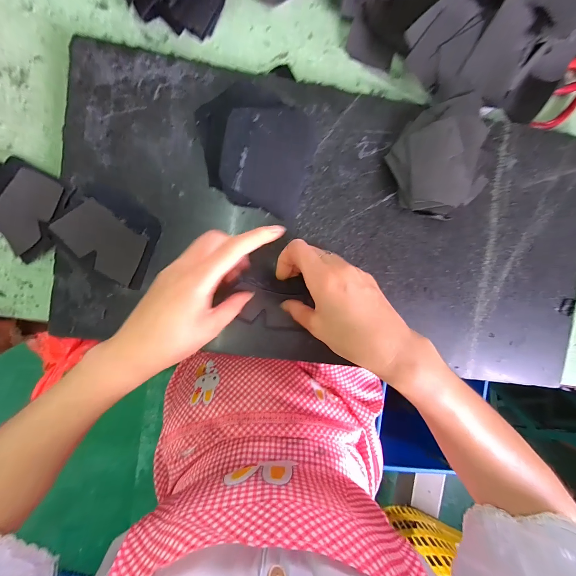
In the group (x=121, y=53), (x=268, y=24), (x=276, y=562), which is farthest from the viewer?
(x=268, y=24)

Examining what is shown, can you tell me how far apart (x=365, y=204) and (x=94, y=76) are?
299 mm

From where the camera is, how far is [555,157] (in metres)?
0.307

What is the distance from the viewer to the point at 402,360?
196 millimetres

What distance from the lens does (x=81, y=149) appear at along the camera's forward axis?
262mm

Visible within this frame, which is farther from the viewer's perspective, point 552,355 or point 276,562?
point 552,355

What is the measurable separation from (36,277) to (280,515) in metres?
0.335

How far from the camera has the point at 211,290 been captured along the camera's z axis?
0.210 m

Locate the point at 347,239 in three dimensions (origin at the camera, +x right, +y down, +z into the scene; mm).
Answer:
(66, -53, 292)

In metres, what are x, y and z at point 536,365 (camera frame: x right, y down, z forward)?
(0.303, 0.094, 0.322)

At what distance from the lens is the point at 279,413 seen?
340 millimetres

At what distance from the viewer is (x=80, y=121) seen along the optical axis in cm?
26.1

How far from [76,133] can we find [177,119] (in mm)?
99

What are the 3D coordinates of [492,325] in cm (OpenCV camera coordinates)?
(24.2, 4.5, 31.3)

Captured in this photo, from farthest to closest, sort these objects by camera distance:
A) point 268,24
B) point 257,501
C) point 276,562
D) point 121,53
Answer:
point 268,24, point 121,53, point 257,501, point 276,562

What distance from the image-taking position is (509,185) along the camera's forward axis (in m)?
0.304

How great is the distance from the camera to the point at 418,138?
274 millimetres

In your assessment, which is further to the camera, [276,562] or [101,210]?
[101,210]

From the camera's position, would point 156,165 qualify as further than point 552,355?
No

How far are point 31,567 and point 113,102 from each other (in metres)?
0.386

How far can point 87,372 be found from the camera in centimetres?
19.7

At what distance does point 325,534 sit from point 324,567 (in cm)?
1.7

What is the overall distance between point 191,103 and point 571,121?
45.6 centimetres
